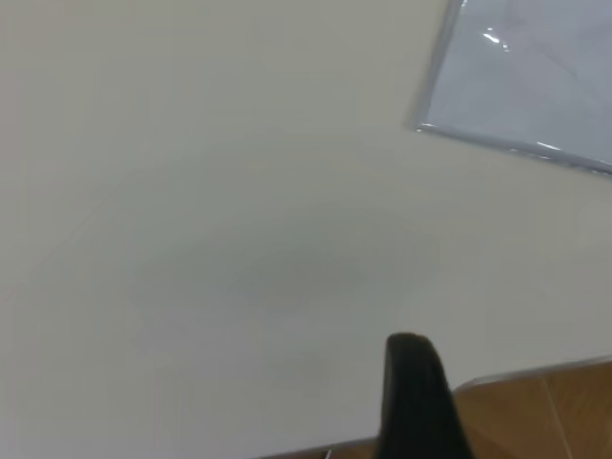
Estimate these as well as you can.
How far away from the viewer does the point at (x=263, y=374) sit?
18.7 in.
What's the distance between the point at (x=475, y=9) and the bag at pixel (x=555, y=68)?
3.3 in.
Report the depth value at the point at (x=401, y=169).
21.2 in.
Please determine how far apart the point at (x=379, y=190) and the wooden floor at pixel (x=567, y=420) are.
39.4 in.
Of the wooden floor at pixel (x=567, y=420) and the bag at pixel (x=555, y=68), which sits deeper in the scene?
The wooden floor.
